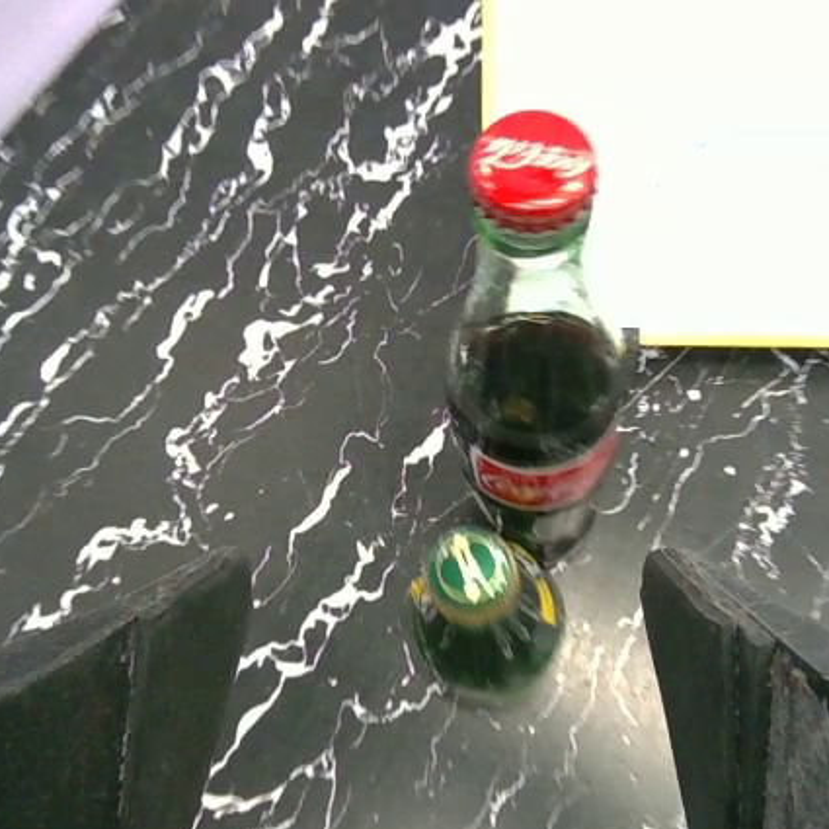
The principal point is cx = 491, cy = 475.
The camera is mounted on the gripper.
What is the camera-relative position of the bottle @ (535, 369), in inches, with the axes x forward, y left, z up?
8.5, -0.5, 1.2
